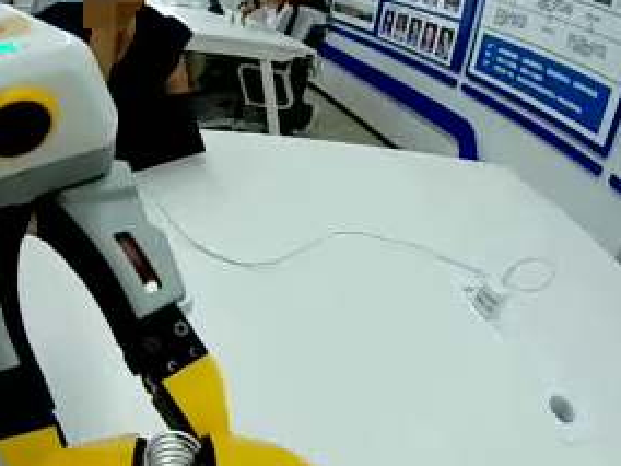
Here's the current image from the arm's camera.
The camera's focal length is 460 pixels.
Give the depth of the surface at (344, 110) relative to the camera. 173.1 inches or so.
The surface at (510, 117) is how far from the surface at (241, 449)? Approximately 110.0 inches.
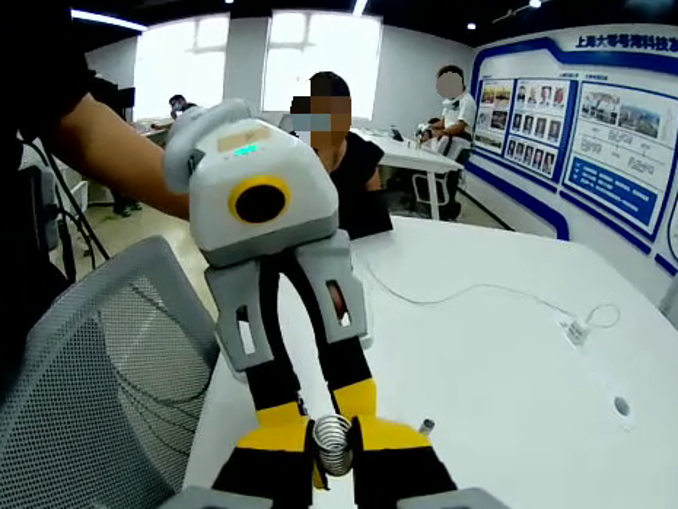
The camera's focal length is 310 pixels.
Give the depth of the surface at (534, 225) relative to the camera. 109.1 inches or so.
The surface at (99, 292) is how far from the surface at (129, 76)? Approximately 215.9 inches.
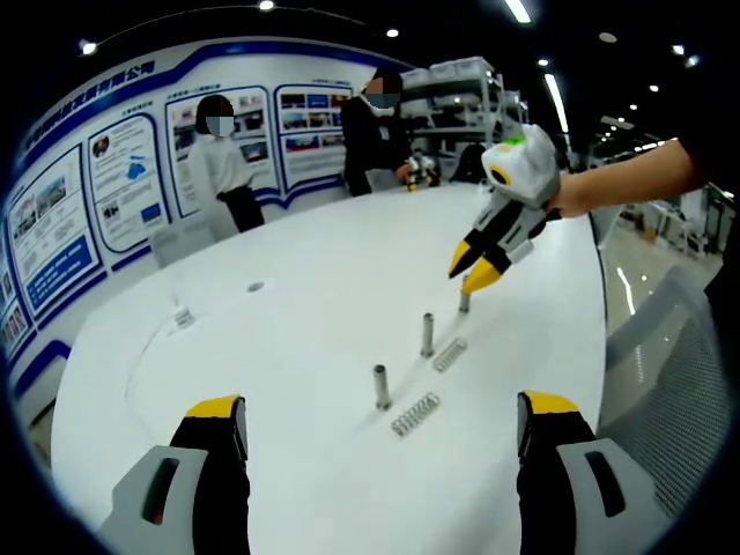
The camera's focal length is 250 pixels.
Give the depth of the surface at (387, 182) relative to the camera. 58.2 inches or so.
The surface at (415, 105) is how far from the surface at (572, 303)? Approximately 138.6 inches.
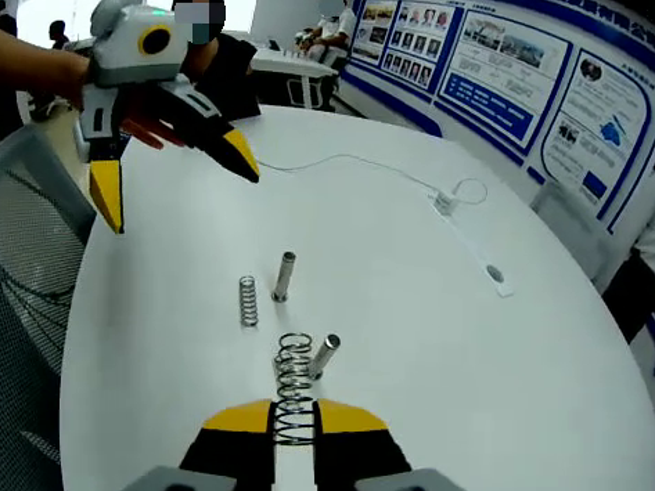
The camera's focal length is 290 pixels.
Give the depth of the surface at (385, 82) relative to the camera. 128.6 inches or so.
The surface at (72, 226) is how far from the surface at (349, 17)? Approximately 111.2 inches.
